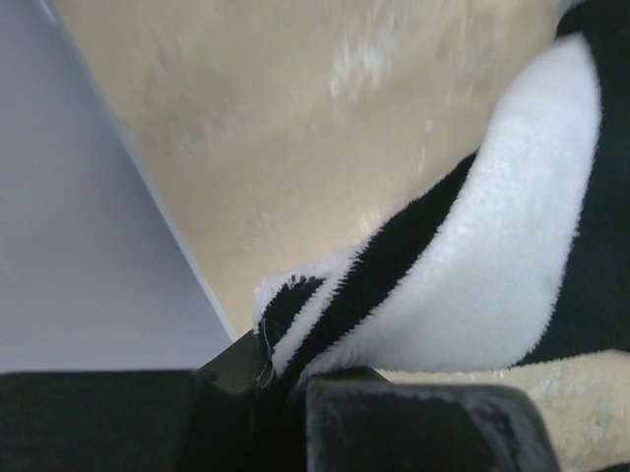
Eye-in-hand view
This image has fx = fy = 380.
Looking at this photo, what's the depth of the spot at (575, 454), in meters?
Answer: Around 0.290 meters.
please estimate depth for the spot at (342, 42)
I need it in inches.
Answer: Estimated at 11.5 inches.
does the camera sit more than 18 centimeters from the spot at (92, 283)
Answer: yes
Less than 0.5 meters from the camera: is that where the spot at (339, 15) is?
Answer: yes
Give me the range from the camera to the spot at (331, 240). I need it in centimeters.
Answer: 31.9 centimeters, roughly.
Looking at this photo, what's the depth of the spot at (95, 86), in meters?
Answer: 0.366 meters, roughly.
